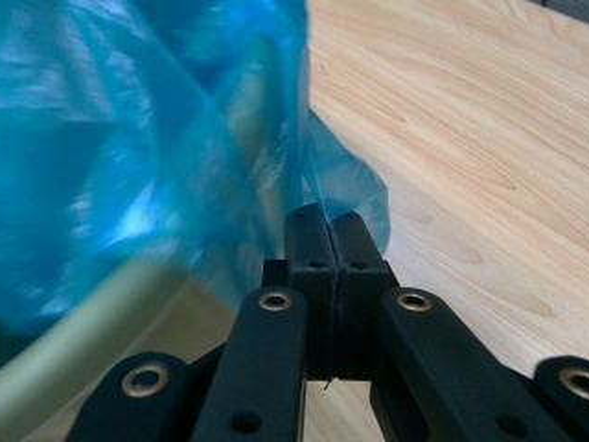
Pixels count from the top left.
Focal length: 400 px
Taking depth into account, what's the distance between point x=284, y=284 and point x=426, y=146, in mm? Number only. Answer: 264
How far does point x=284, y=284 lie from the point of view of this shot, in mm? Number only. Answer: 87
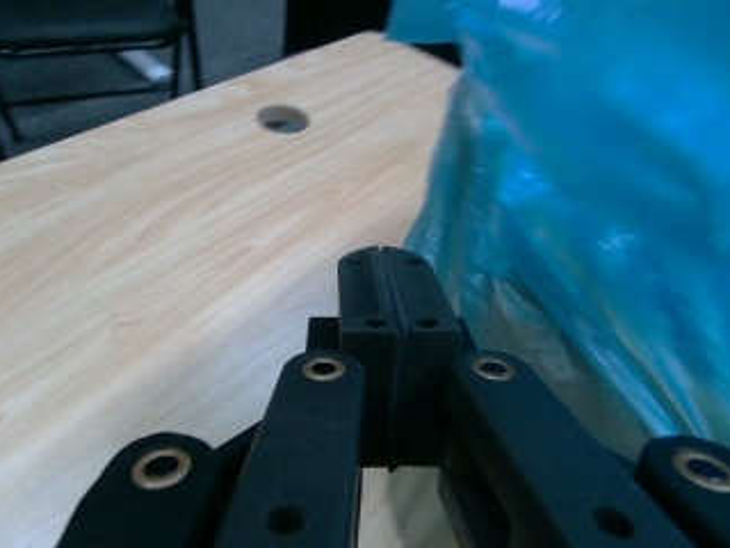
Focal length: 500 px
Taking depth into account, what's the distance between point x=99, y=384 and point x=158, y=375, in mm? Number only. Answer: 31
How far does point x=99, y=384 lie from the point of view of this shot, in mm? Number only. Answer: 258
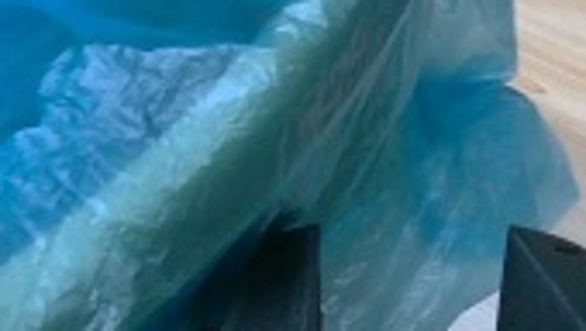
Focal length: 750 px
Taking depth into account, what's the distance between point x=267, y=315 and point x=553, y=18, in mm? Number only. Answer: 332
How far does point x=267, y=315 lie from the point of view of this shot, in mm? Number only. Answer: 78
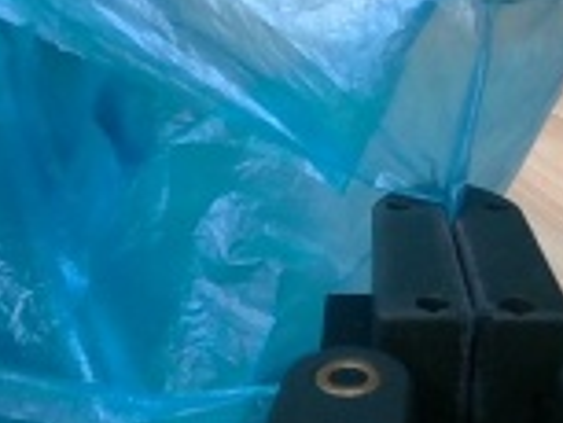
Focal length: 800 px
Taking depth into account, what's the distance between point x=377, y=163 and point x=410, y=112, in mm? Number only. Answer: 10
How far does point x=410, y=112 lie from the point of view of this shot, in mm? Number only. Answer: 122
